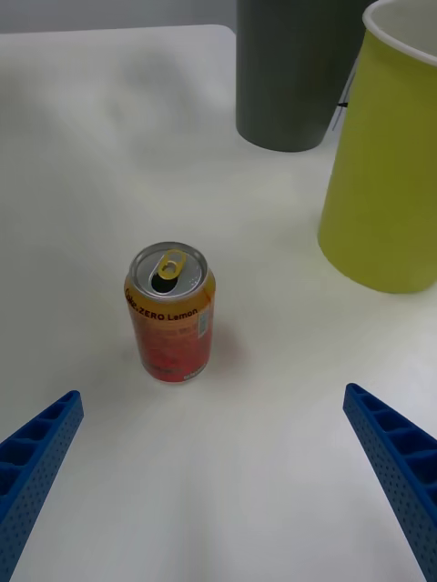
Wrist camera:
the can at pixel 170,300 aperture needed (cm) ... 6
